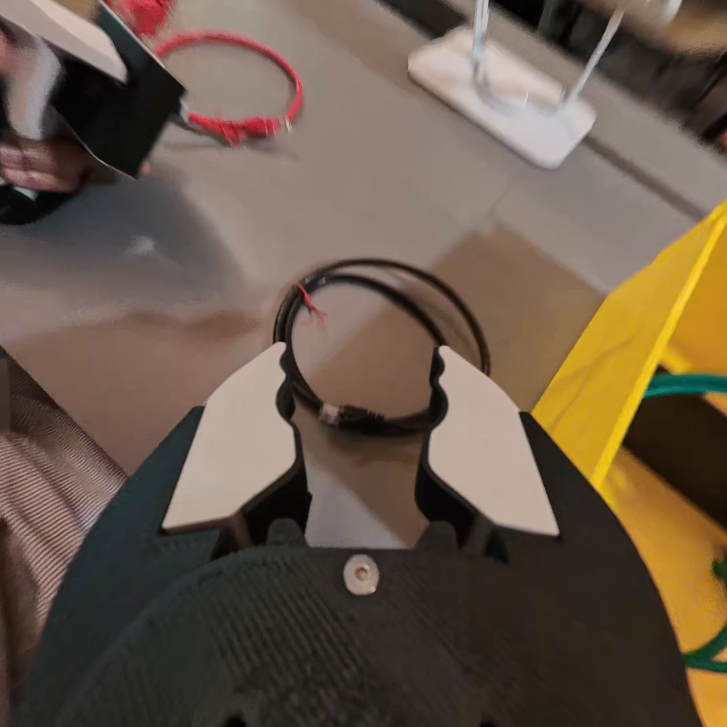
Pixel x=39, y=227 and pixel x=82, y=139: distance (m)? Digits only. 0.108
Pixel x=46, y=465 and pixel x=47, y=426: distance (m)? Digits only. 0.038
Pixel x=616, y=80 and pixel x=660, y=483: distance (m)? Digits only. 3.160
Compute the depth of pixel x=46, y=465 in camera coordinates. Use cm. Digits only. 24.8
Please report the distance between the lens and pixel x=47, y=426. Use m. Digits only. 0.267
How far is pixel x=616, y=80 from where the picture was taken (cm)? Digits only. 210.1
